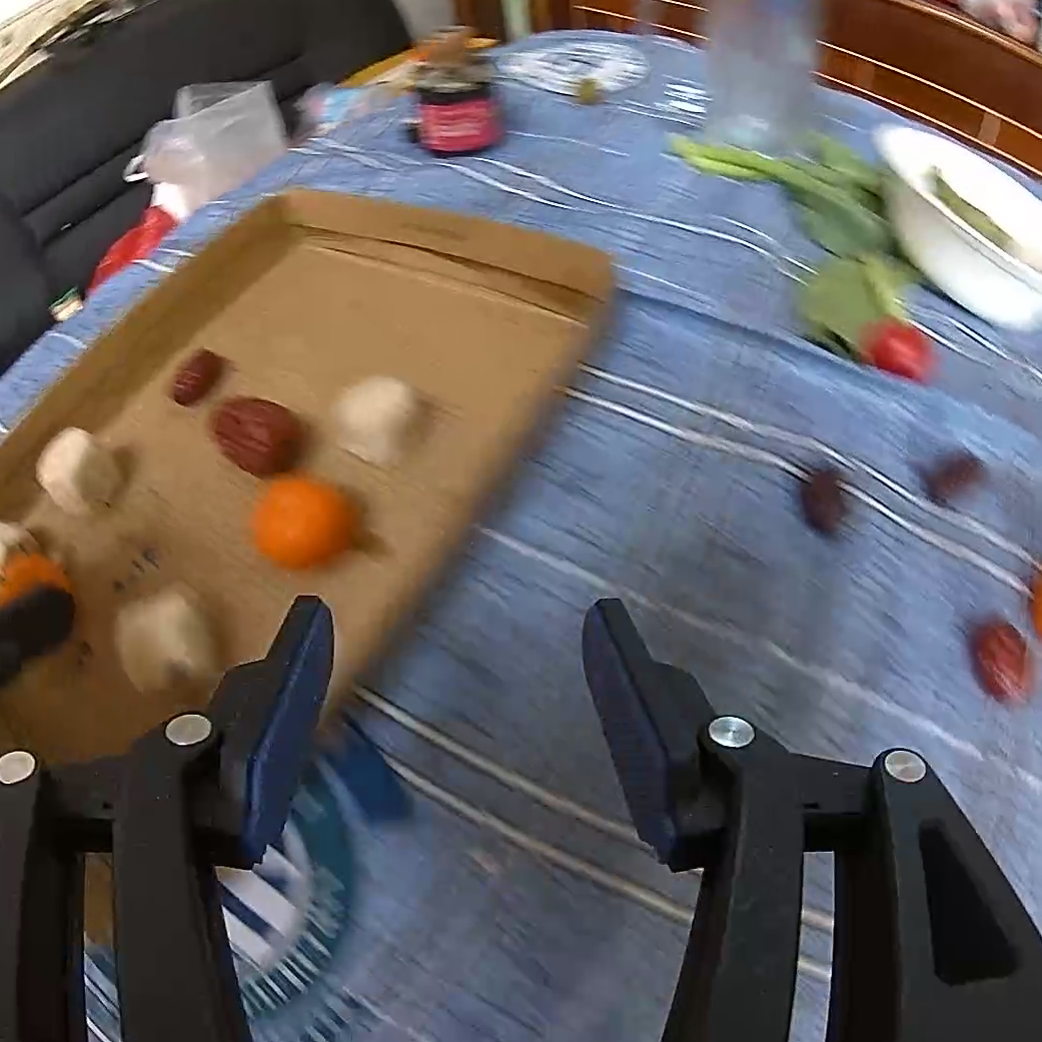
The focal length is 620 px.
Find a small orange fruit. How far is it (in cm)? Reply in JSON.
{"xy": [304, 521], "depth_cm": 19.3}
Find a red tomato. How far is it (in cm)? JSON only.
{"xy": [894, 344], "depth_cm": 20.7}
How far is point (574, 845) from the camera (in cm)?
14.5
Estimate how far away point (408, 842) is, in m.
0.153
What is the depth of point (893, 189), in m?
0.248
